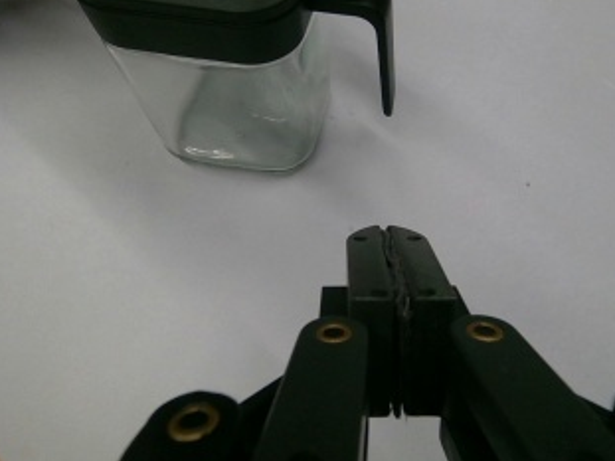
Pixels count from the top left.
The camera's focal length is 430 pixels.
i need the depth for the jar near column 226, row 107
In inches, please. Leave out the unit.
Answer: 6.7
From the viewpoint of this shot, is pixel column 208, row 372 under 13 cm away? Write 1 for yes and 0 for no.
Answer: 0
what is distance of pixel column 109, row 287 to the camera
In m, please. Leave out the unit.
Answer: 0.183
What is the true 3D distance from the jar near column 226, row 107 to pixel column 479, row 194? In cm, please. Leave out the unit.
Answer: 11.7
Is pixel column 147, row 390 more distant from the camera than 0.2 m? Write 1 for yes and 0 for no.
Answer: 0
